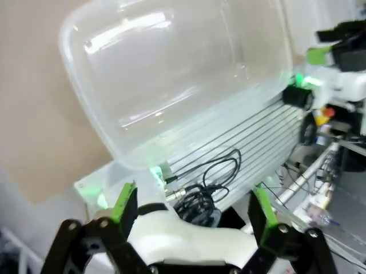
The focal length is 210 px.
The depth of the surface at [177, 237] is 31.0 centimetres.
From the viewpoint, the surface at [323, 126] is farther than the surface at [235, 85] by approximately 46.0 centimetres.
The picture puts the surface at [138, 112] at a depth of 33.5 centimetres.
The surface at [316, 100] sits 71.1 centimetres from the camera.
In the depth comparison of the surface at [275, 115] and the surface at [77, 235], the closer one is the surface at [77, 235].
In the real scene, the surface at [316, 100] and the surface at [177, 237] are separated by 75.7 centimetres, point to point.
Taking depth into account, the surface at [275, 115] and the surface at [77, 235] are 76.1 centimetres apart.
